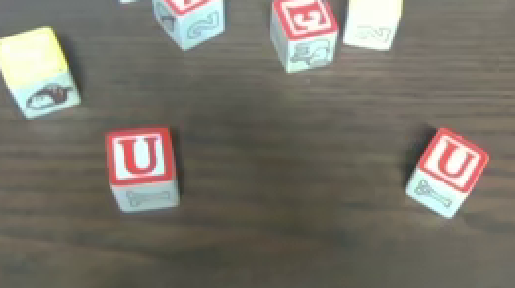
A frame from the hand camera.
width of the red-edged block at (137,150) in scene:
31 millimeters.
